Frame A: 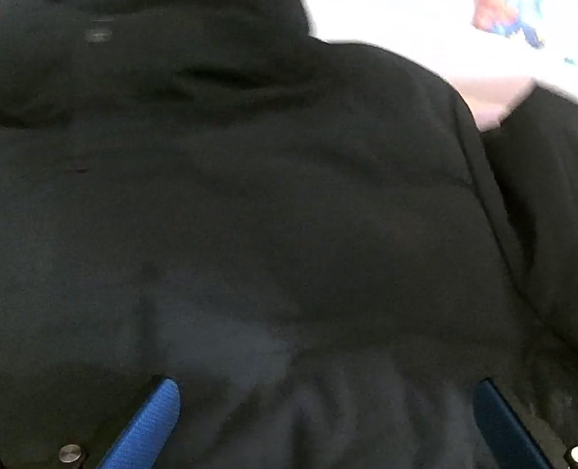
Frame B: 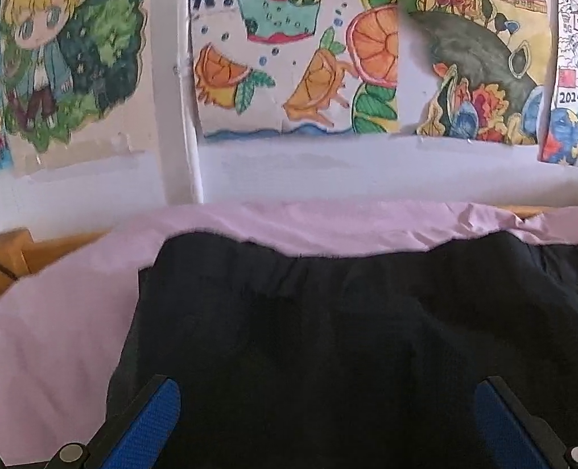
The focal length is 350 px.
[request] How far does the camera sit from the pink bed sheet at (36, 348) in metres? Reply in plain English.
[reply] 0.217 metres, roughly.
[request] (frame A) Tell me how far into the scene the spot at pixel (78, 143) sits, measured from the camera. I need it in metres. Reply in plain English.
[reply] The camera is 0.181 metres from the spot at pixel (78, 143).
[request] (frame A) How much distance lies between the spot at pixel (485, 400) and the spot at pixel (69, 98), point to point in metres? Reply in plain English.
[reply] About 0.259 metres.
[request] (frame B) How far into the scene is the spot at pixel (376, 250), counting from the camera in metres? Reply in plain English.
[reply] 0.361 metres from the camera.
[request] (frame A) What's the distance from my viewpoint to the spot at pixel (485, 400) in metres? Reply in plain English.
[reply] About 0.087 metres from the camera.
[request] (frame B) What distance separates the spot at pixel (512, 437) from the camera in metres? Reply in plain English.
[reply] That's 0.068 metres.
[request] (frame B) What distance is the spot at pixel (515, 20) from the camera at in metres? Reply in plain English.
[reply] About 0.371 metres.
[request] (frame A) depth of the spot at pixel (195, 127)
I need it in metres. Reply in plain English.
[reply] The camera is 0.190 metres from the spot at pixel (195, 127).
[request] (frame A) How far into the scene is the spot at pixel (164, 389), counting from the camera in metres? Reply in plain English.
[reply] 0.104 metres or so.
